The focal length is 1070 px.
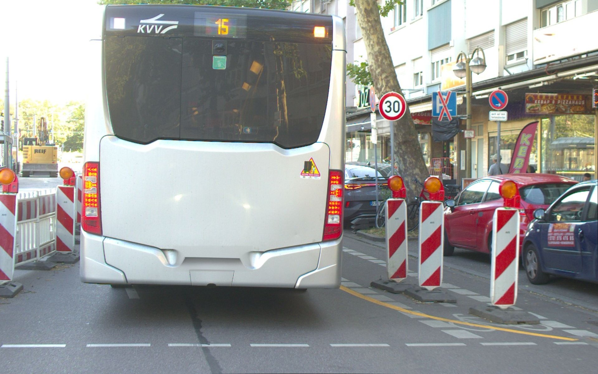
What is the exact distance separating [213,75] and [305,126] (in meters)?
0.96

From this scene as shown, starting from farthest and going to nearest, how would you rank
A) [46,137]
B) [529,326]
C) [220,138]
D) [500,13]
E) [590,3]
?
[46,137], [500,13], [590,3], [529,326], [220,138]

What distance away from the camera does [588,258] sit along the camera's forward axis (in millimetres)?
13240

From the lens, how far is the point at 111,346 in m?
9.26

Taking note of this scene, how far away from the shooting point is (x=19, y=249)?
12.6 metres

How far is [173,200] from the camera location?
31.9ft

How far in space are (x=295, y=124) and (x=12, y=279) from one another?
4.58 metres

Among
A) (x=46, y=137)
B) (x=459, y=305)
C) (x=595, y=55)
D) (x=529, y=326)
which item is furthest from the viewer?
(x=46, y=137)

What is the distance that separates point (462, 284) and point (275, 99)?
239 inches

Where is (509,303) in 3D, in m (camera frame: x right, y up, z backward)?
(2.25, -1.27, -11.35)

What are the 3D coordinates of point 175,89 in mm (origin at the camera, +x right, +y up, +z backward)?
(-1103, 849, -9723)

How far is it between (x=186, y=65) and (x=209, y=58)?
0.72ft

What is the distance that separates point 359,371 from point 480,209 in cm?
950

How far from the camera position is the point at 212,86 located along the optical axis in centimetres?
974

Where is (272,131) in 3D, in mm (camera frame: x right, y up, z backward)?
(-231, 473, -9804)

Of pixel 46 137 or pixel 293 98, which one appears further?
pixel 46 137

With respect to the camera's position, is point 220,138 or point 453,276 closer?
point 220,138

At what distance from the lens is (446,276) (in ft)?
50.8

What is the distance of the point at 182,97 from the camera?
975 centimetres

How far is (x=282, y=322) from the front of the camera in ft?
34.9

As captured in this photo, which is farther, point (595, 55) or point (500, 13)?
point (500, 13)

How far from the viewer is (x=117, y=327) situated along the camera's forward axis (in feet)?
33.2

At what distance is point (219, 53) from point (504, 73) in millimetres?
19051
